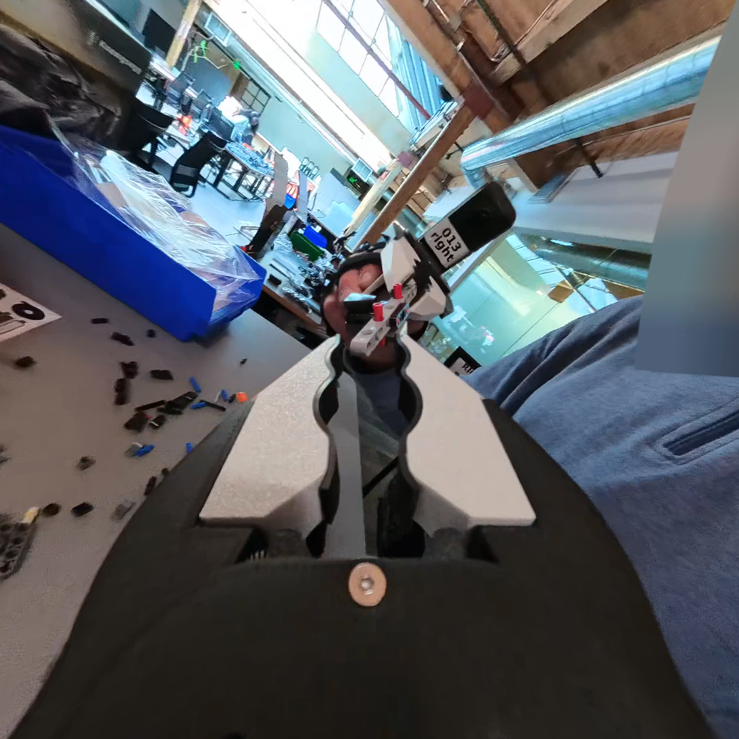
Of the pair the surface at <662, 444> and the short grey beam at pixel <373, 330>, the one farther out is the surface at <662, 444>.
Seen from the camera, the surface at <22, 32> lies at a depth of 331mm.
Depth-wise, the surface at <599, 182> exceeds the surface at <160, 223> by 2514mm.
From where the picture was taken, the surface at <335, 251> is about 4170mm away.
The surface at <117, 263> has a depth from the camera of 393mm.
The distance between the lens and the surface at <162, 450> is 306mm.
